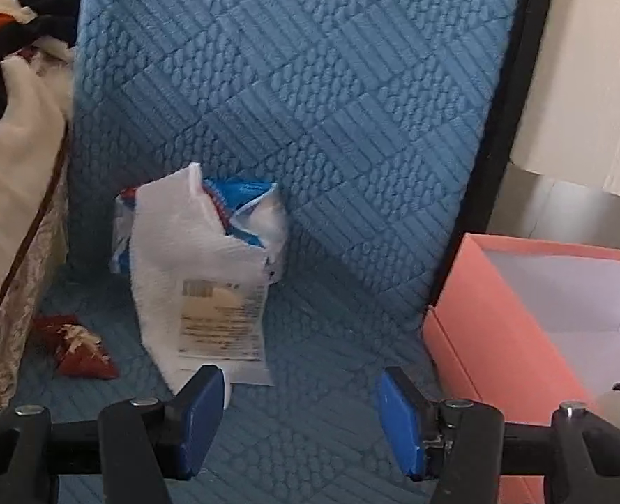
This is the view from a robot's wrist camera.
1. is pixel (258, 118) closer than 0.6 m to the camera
Yes
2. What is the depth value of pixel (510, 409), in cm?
36.3 cm.
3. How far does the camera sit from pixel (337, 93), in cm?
41.6 cm from the camera.
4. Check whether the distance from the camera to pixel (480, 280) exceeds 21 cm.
Yes
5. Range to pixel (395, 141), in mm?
Approximately 437 mm.
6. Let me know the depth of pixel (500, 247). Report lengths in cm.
It's roughly 46.3 cm from the lens.
